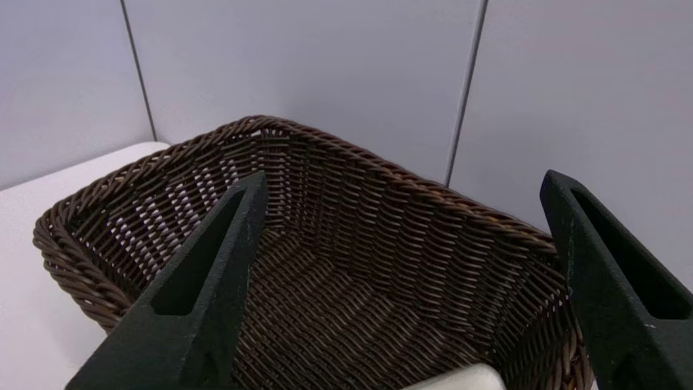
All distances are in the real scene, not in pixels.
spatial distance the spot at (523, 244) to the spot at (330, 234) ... 6.3 inches.
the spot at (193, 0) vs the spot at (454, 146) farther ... The spot at (193, 0).
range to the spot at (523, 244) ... 9.7 inches.
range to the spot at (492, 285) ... 10.6 inches.
